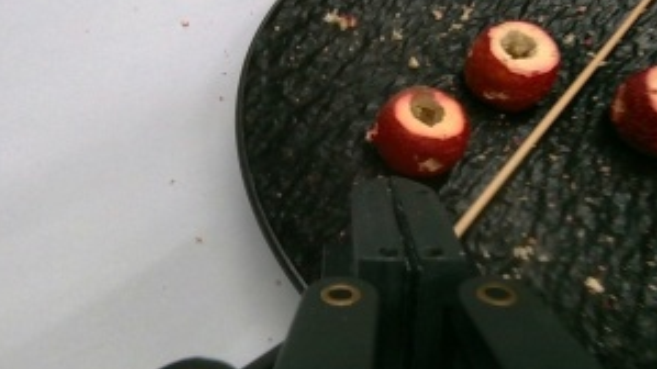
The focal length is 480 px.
<question>Would you mind estimating how wide the cored red fruit at <418, 135> is (cm)? A rough figure will do. Spell it out.</question>
<answer>three centimetres</answer>
<question>Depth to the thin wooden skewer at <502, 176>, please. Measure in cm. A rough figure will do. Spell it out.</question>
<answer>sixteen centimetres</answer>
<question>Where along the depth axis is the cored red fruit at <418, 135>, counting from the camera (cm)? A rough figure will do. Spell it out.</question>
<answer>fourteen centimetres</answer>
